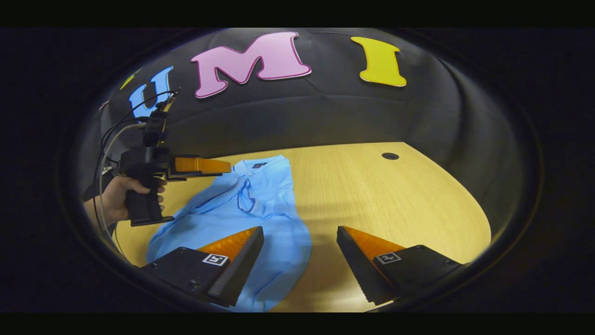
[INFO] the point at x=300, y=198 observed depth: 28.6 cm.
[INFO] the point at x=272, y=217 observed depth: 24.3 cm.
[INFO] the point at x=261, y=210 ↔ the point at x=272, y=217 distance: 3.1 cm.
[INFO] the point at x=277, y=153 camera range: 52.4 cm.
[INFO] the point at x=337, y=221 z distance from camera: 21.7 cm.
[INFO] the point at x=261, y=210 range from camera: 25.9 cm.
